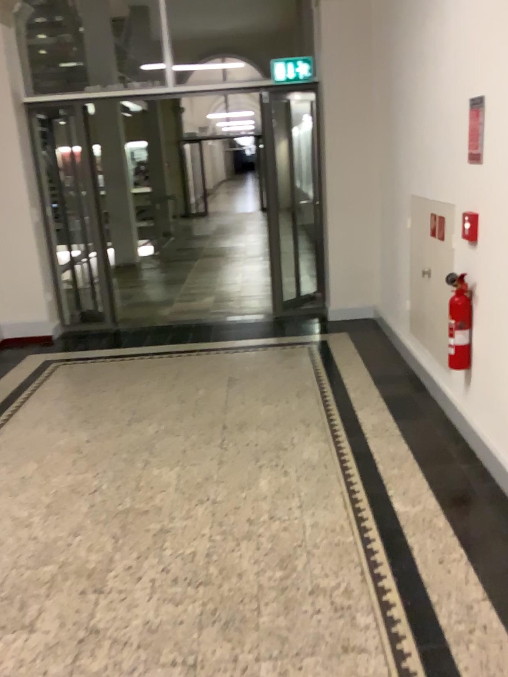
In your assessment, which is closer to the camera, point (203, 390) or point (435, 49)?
point (435, 49)

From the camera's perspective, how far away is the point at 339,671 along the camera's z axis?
2.01 metres

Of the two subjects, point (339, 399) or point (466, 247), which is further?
point (339, 399)

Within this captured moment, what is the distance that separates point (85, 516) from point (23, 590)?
1.76ft

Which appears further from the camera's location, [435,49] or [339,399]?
[339,399]

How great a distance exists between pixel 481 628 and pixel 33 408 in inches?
128

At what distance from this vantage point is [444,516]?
2.80 meters

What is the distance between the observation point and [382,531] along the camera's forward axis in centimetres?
272

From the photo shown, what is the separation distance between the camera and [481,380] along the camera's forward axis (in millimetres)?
3074

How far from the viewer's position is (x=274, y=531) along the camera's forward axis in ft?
9.12

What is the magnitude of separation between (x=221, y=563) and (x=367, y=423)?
1.52 m

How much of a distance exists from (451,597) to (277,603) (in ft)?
2.01

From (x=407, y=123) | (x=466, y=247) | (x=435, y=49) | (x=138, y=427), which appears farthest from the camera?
(x=407, y=123)

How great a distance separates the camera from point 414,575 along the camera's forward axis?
2427 millimetres

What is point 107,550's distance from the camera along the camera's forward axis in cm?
273

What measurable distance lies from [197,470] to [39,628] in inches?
48.5

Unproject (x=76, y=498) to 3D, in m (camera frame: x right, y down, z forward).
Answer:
(-0.87, 0.78, 3.19)

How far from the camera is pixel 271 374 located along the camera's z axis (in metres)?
4.81

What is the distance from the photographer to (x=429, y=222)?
389 cm

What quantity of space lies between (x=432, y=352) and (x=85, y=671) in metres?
2.65

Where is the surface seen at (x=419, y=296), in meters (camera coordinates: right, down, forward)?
(1.10, -0.27, 4.30)

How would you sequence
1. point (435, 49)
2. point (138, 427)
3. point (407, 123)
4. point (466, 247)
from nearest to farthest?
point (466, 247) < point (435, 49) < point (138, 427) < point (407, 123)

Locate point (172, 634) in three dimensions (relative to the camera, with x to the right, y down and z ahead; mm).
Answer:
(-278, 1007, 2218)
